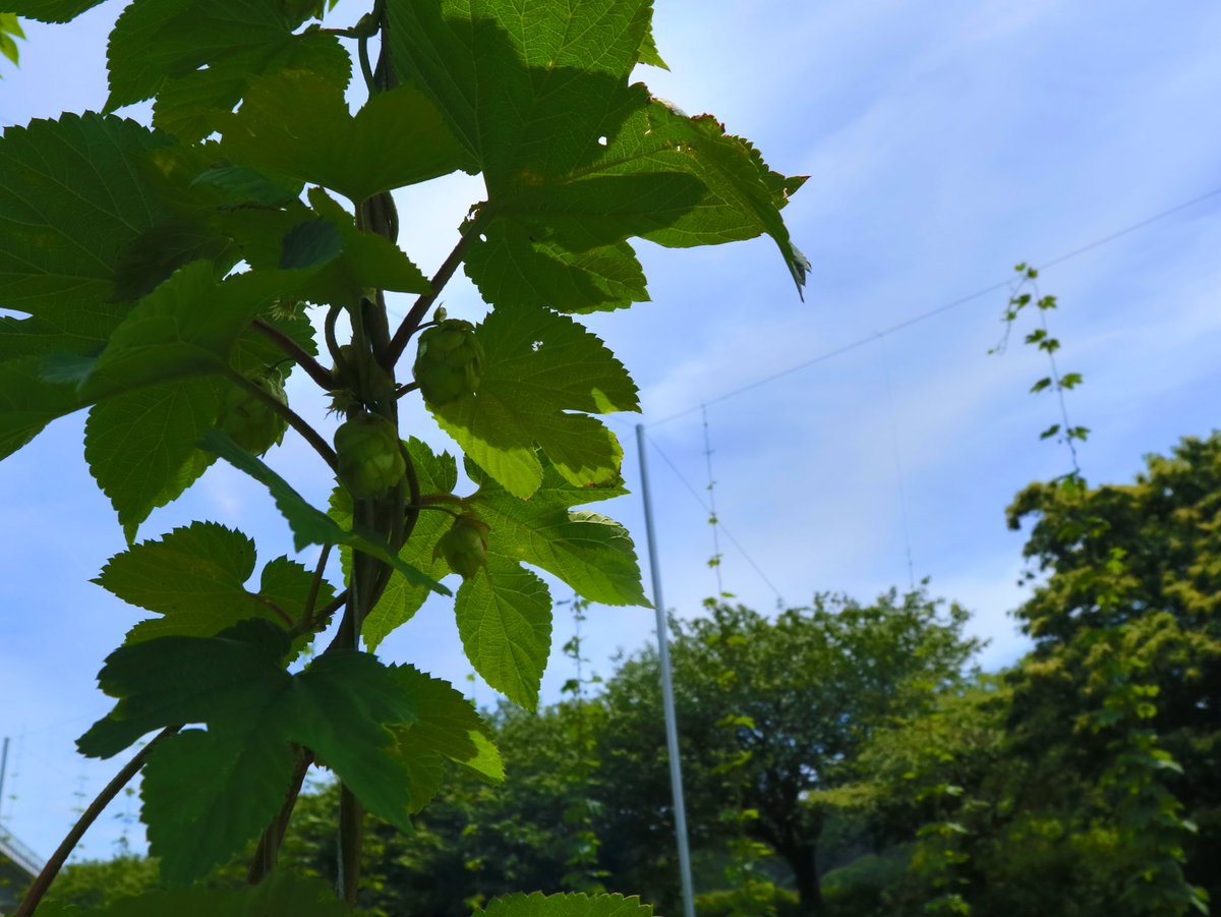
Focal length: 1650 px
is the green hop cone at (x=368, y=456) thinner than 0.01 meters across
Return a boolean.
false
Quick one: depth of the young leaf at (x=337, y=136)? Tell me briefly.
0.563 meters or so.
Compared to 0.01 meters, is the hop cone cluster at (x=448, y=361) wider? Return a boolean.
true
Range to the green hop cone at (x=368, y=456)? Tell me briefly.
Approximately 0.575 meters.
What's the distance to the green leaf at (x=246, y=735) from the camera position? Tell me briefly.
About 0.514 meters from the camera.
